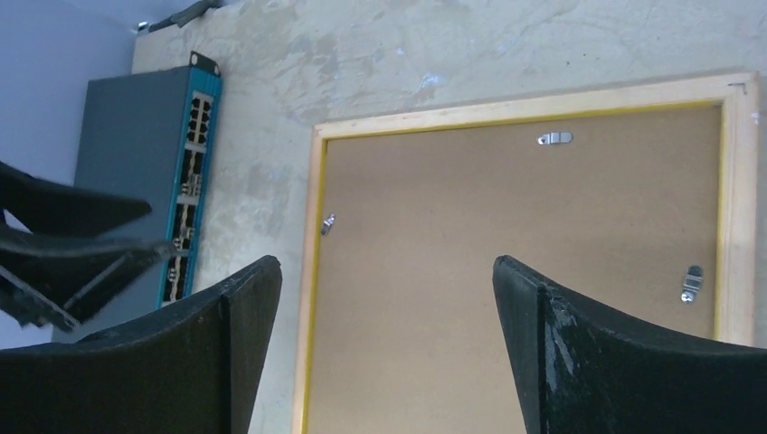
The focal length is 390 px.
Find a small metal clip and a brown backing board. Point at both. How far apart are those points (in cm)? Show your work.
Small metal clip: pixel (552, 137), depth ≈ 29.0 cm
Brown backing board: pixel (598, 207), depth ≈ 27.2 cm
Gap across the image ≈ 5.8 cm
Depth gap = 29.0 - 27.2 = 1.8 cm
Straight-line distance = √(gap across the image² + depth gap²) = √(5.8² + 1.8²) = 6.1 cm
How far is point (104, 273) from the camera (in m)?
0.269
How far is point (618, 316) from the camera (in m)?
0.088
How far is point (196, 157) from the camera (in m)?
0.494
